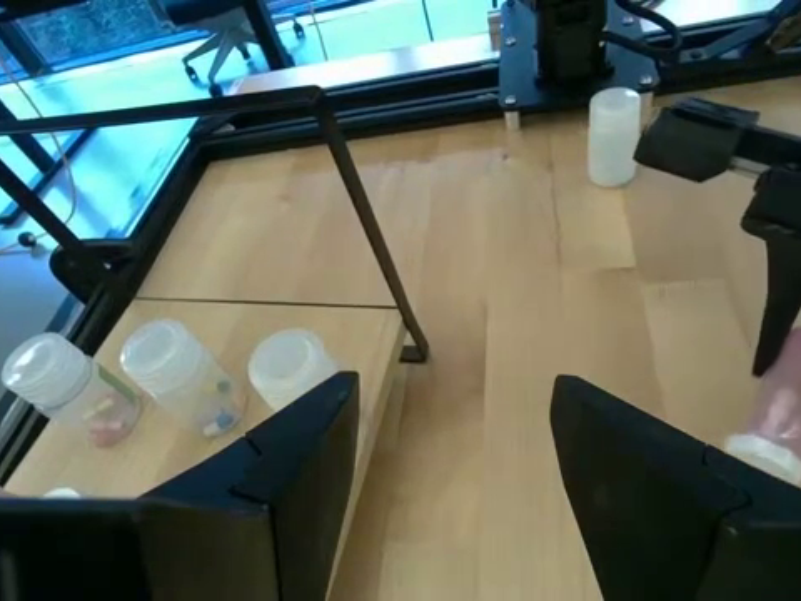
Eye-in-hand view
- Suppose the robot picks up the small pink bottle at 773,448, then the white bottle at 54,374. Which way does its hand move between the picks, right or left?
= left
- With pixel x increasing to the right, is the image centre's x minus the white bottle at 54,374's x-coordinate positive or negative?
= positive
